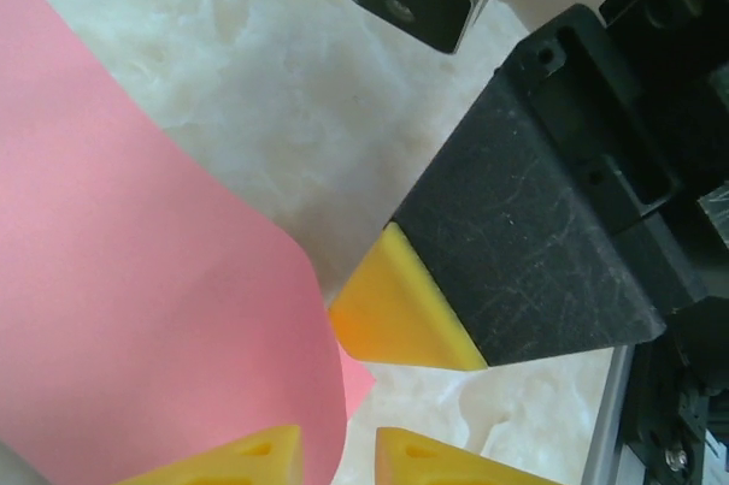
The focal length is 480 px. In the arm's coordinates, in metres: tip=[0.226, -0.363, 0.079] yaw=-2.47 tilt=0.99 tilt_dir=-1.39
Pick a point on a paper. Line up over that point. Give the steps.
Paper: at (143, 326)
Where the gripper would land: (216, 451)
Offset right in the picture ≈ -0.026 m
Offset up in the picture ≈ 0.035 m
Picture right, in the arm's axes = (cos(yaw), sin(yaw)) = (cos(-2.47), sin(-2.47)) = (-0.783, -0.622)
Picture up, in the arm's axes = (-sin(yaw), cos(yaw)) = (0.622, -0.783)
Move = offset right * picture right + offset up * picture up = -0.026 * (-0.783, -0.622) + 0.035 * (0.622, -0.783) = (0.042, -0.011) m
New position = tip + move = (0.226, -0.363) + (0.042, -0.011) = (0.268, -0.374) m
Distance to move = sqrt(0.042^2 + (-0.011)^2) = 0.043 m
Lined up before the move (within 0.02 m)? 0.043 >= 0.02, so no
